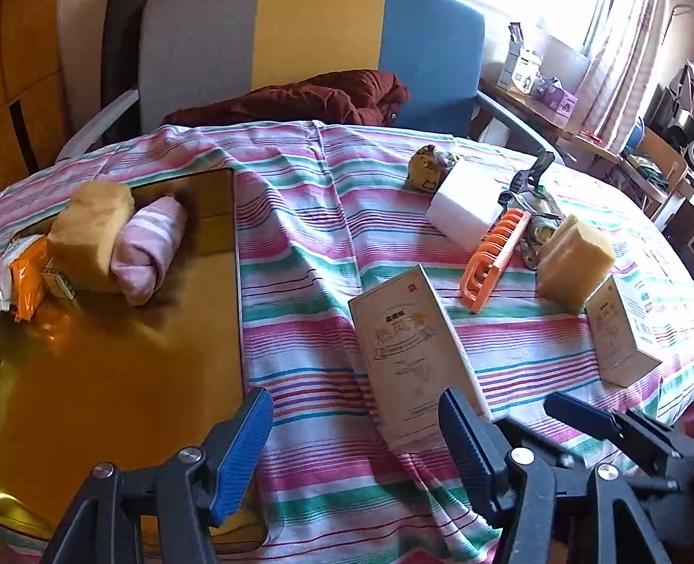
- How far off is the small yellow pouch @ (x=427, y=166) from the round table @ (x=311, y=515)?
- 33.5 cm
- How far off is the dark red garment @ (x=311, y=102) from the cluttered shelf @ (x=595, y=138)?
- 117.7 cm
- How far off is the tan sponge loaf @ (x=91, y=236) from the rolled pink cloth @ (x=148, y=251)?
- 4.8 cm
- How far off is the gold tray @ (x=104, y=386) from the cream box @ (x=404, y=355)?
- 20.4 cm
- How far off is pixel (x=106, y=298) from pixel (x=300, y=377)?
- 18.2 cm
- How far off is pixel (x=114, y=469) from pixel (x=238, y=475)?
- 3.8 cm
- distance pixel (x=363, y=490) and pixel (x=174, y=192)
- 27.3 cm or so.
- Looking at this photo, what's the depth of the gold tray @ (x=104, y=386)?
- I'd say 16.6 cm.
